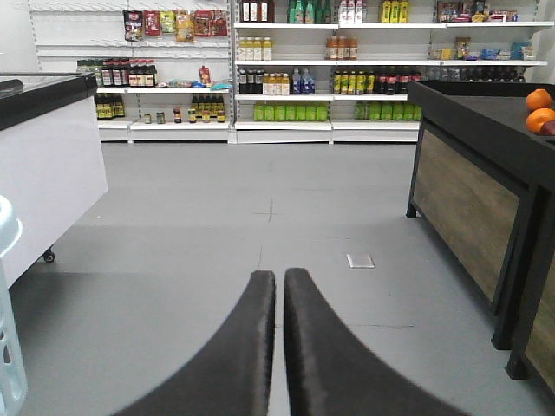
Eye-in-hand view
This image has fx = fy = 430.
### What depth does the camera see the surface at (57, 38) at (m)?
The surface at (57, 38) sits about 4.049 meters away.

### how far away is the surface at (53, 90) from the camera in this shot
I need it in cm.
Roughly 145.6 centimeters from the viewpoint.

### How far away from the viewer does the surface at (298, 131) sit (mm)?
It's 3919 millimeters away.

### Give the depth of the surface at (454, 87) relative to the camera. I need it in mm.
About 2242 millimeters from the camera.

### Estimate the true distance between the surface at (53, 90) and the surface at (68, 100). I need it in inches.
That's roughly 4.3 inches.

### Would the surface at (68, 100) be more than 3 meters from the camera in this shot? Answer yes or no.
no

